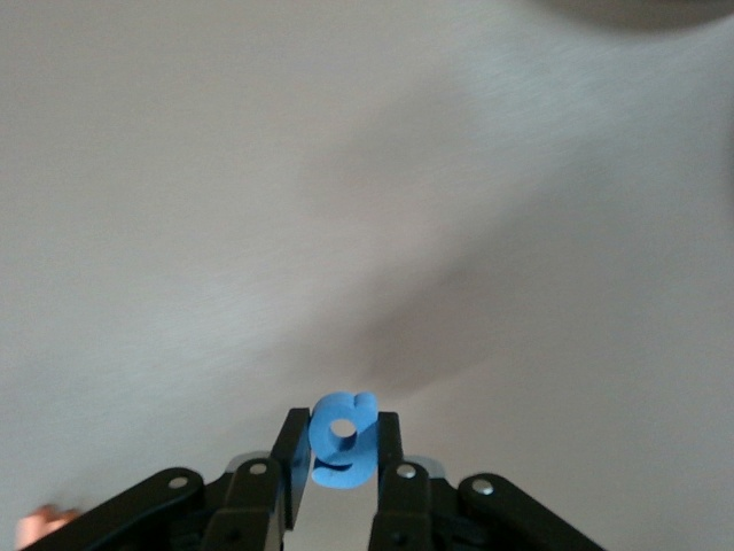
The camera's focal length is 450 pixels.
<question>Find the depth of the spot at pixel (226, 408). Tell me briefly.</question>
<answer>It's roughly 8.3 in from the lens.</answer>
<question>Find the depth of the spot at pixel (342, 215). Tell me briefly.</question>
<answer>It's roughly 8.0 in from the lens.</answer>
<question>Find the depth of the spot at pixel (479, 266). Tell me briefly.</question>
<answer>It's roughly 8.1 in from the lens.</answer>
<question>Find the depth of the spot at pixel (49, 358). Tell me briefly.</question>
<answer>It's roughly 8.2 in from the lens.</answer>
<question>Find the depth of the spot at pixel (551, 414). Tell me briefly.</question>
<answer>It's roughly 8.4 in from the lens.</answer>
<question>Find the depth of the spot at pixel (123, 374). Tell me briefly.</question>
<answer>It's roughly 8.2 in from the lens.</answer>
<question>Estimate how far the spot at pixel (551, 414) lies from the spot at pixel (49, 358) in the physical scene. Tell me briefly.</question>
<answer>I'd say 9.4 in.</answer>
